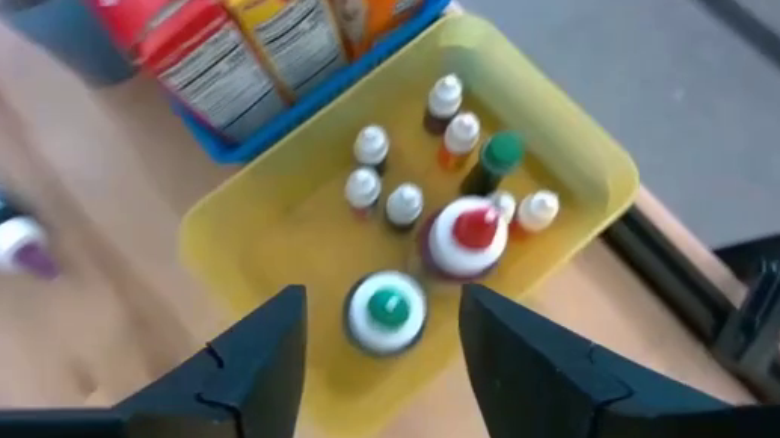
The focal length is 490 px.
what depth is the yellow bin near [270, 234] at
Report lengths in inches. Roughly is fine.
The depth is 11 in.

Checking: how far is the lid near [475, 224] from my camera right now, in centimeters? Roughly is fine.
Roughly 17 cm.

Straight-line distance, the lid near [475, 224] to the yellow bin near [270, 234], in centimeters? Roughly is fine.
Around 14 cm, point to point.

